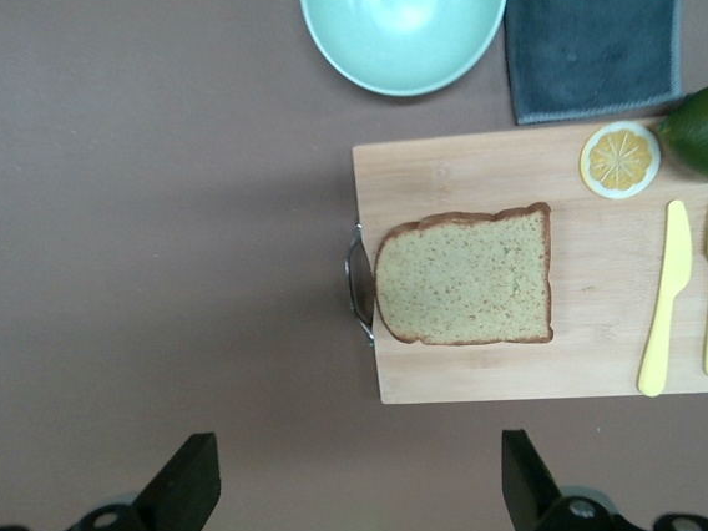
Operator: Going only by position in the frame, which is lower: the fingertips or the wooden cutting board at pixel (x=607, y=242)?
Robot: The fingertips.
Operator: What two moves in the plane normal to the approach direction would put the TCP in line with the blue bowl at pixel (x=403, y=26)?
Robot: Right: 20 millimeters, up: 209 millimeters.
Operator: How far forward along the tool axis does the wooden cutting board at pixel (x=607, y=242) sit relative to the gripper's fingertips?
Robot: 231 millimeters.
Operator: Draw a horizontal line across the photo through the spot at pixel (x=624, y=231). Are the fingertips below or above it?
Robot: Below.
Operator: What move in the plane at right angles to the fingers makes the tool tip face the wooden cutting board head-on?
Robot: Right: 187 millimeters, up: 49 millimeters.
